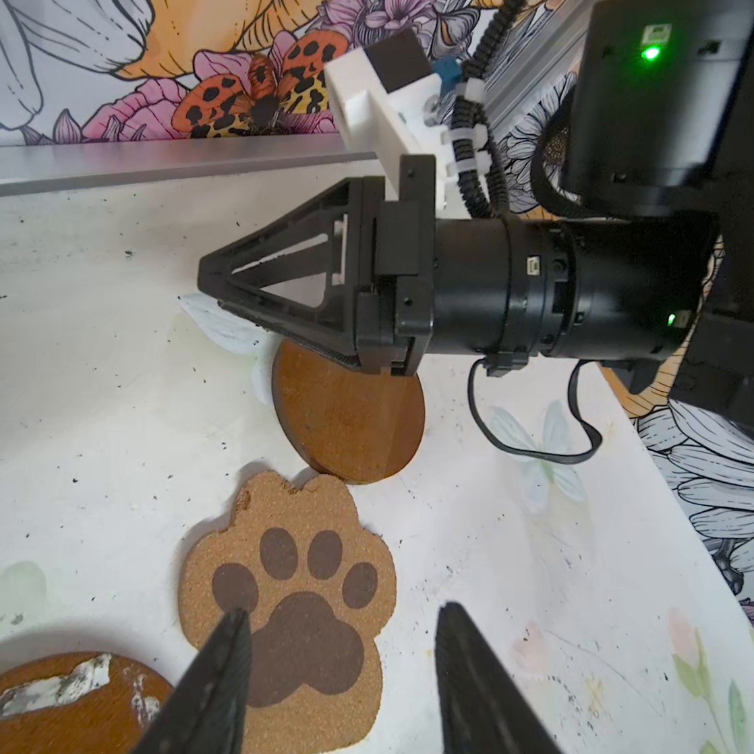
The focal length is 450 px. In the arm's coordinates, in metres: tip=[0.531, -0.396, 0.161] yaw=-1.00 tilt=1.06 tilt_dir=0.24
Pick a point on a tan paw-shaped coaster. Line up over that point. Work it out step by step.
Tan paw-shaped coaster: pixel (297, 565)
Spot straight below the gripper: (180, 641)
Gap right in the picture ≈ 0.052 m
Gap up in the picture ≈ 0.032 m
Picture right, in the arm's axes = (cos(yaw), sin(yaw)) = (cos(-1.00), sin(-1.00)) = (0.540, -0.841)
Picture up, in the arm's axes = (-sin(yaw), cos(yaw)) = (0.841, 0.540)
Move = gap right × picture right + gap up × picture up = 0.052 × (0.540, -0.841) + 0.032 × (0.841, 0.540) = (0.055, -0.026) m
Goal = tip + move = (0.531, -0.396) + (0.055, -0.026) = (0.586, -0.422) m
Distance to move = √(0.055² + (-0.026)²) = 0.061 m
Lined up before the move (within 0.02 m)? 0.061 ≥ 0.02, so no
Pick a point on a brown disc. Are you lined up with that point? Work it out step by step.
Brown disc: pixel (351, 416)
Spot straight below the gripper: (180, 641)
Gap right in the picture ≈ 0.081 m
Gap up in the picture ≈ 0.115 m
Picture right, in the arm's axes = (cos(yaw), sin(yaw)) = (cos(-1.00), sin(-1.00)) = (0.540, -0.841)
Picture up, in the arm's axes = (-sin(yaw), cos(yaw)) = (0.841, 0.540)
Move = gap right × picture right + gap up × picture up = 0.081 × (0.540, -0.841) + 0.115 × (0.841, 0.540) = (0.140, -0.006) m
Goal = tip + move = (0.531, -0.396) + (0.140, -0.006) = (0.671, -0.402) m
Distance to move = √(0.140² + (-0.006)²) = 0.140 m
Lined up (within 0.02 m)? 0.140 ≥ 0.02, so no
